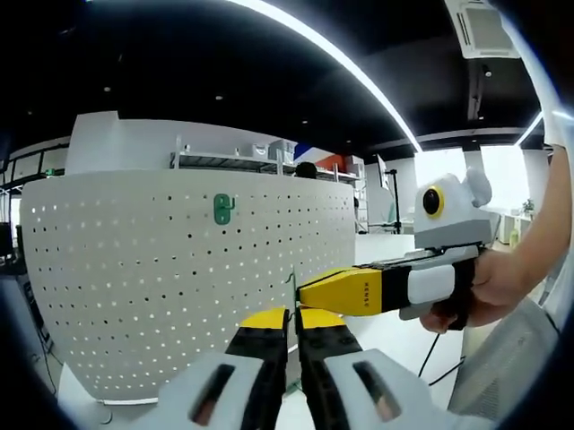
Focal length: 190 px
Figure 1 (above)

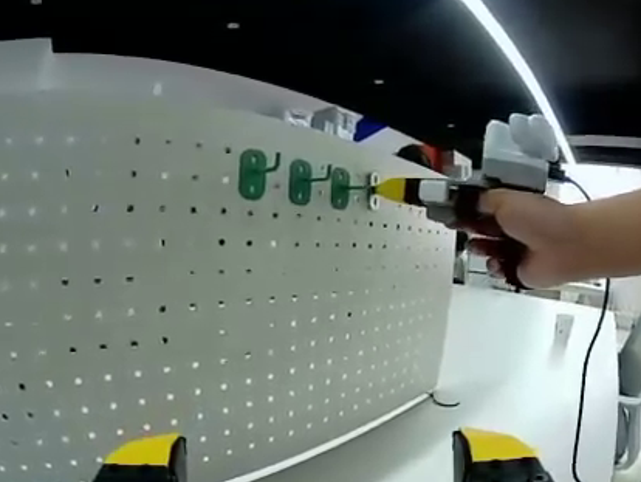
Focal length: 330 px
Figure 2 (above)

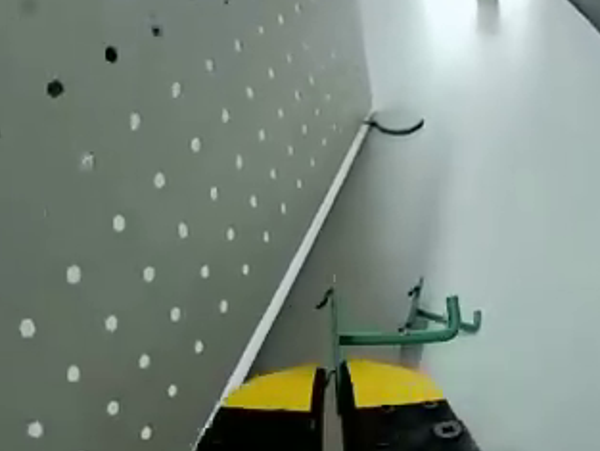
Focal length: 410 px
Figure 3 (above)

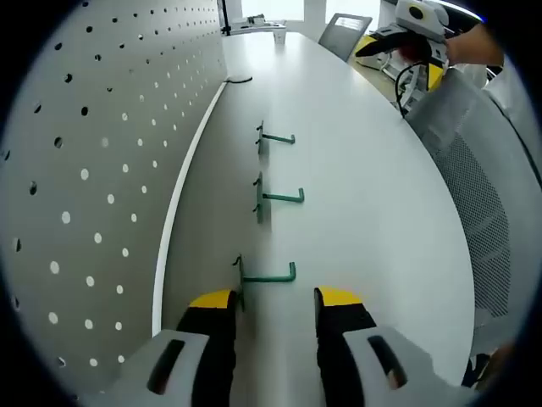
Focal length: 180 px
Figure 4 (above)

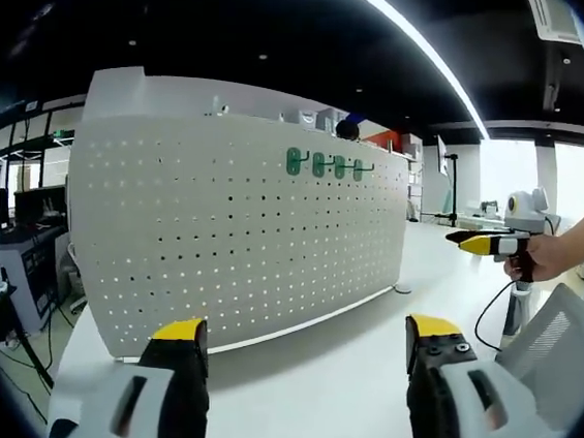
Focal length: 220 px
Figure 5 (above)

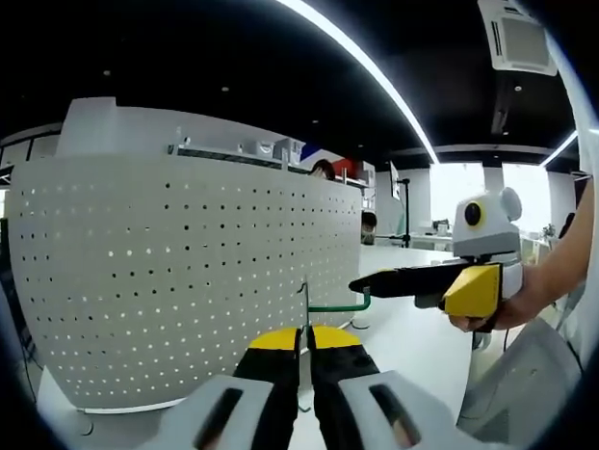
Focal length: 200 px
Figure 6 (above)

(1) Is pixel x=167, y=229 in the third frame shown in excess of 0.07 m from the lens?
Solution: Yes.
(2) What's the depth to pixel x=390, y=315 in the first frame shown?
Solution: Maybe 0.431 m.
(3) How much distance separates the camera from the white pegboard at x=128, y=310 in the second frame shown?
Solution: It's 0.213 m away.
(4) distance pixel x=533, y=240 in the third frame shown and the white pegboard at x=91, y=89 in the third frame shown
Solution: Somewhere around 0.271 m.
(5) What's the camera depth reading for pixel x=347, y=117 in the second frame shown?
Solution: The depth is 3.210 m.
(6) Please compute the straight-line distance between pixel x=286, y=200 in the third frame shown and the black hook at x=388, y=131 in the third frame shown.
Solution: ~0.184 m
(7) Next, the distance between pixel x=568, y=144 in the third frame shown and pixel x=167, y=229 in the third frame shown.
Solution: About 0.348 m.
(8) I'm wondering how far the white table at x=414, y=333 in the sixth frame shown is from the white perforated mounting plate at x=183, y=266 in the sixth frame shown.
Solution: It's about 0.540 m.
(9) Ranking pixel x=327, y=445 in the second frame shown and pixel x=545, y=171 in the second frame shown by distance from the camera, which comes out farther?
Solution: That's pixel x=327, y=445 in the second frame shown.
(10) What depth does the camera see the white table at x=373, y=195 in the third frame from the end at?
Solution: About 0.163 m.
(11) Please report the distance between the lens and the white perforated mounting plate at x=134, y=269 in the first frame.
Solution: Somewhere near 0.174 m.
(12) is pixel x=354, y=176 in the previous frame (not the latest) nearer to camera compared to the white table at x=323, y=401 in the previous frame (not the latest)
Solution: No.
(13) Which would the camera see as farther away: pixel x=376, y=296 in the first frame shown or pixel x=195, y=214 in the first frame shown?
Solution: Pixel x=195, y=214 in the first frame shown lies farther out.
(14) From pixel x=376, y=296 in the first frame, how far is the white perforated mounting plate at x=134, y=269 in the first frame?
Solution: Just about 0.257 m.
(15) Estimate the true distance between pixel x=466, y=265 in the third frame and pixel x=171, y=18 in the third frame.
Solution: That's roughly 0.221 m.
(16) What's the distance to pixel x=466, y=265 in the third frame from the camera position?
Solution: Somewhere near 0.248 m.
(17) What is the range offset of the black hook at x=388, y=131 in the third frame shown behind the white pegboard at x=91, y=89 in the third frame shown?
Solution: The black hook at x=388, y=131 in the third frame shown sits 0.277 m further back.
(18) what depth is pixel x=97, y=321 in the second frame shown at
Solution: Approximately 0.196 m.
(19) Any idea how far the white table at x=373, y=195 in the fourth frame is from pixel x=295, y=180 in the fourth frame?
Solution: 0.081 m
